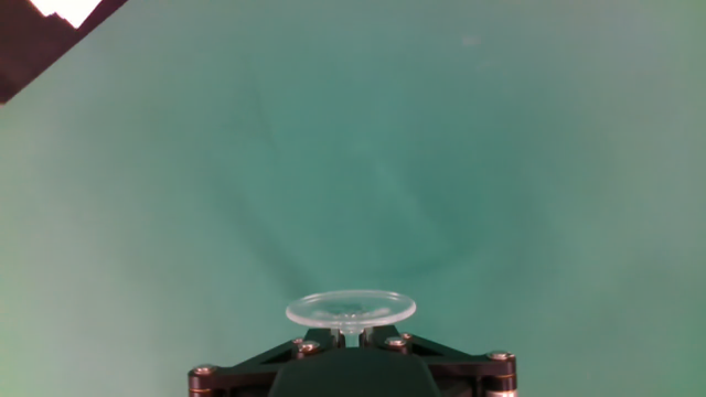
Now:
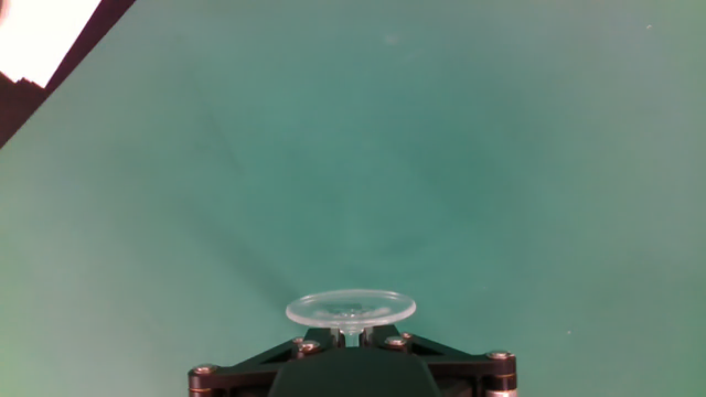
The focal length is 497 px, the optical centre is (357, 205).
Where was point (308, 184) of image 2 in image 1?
[349, 182]
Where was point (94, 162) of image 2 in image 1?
[122, 119]
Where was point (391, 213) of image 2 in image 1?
[433, 228]
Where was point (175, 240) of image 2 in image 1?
[198, 217]
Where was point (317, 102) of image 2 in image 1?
[376, 94]
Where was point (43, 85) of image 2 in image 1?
[76, 25]
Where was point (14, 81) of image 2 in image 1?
[45, 14]
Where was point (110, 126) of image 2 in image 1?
[145, 82]
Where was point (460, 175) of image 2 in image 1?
[517, 202]
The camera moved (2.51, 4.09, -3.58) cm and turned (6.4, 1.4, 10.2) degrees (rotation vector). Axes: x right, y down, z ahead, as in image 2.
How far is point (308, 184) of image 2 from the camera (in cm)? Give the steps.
In image 1: (349, 182)
Lens distortion: small
With the camera's turn undone = (349, 182) rotated by (-6.4, -1.4, -10.2) degrees = (338, 240)
Parallax in y = 240 − 184 = 56 px
Pixels from centre = 240 − 205 = 35 px
Depth = (focal length × move down − pixels from centre × move ahead) ÷ parallax = (497 × 4.09 − 35 × (-3.58)) ÷ 56 = (2032.73 − (-125.3)) ÷ 56 = 2158.03 ÷ 56 = 38.5 cm
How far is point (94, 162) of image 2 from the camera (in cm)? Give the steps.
In image 1: (122, 119)
Lens distortion: small
With the camera's turn undone = (122, 119) rotated by (-6.4, -1.4, -10.2) degrees = (102, 218)
Parallax in y = 218 − 162 = 56 px
Pixels from centre = 218 − 205 = 13 px
Depth = (focal length × move down − pixels from centre × move ahead) ÷ parallax = (497 × 4.09 − 13 × (-3.58)) ÷ 56 = (2032.73 − (-46.54)) ÷ 56 = 2079.27 ÷ 56 = 37.1 cm
